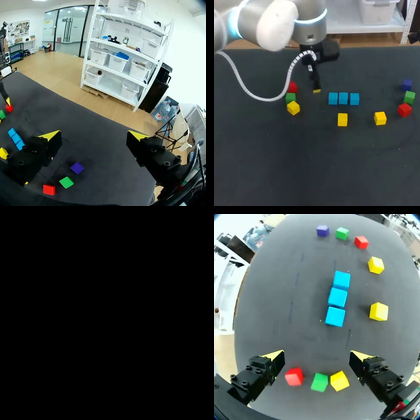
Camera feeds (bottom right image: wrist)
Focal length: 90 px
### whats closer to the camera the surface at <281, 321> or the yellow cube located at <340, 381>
The yellow cube located at <340, 381>.

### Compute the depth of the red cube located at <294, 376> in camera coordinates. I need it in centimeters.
15.5 centimeters.

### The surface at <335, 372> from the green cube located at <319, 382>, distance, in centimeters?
4.5 centimeters.

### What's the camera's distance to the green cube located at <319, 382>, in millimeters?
148 millimeters.

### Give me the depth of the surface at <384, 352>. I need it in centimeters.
16.4 centimeters.

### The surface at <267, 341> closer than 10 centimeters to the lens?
No.

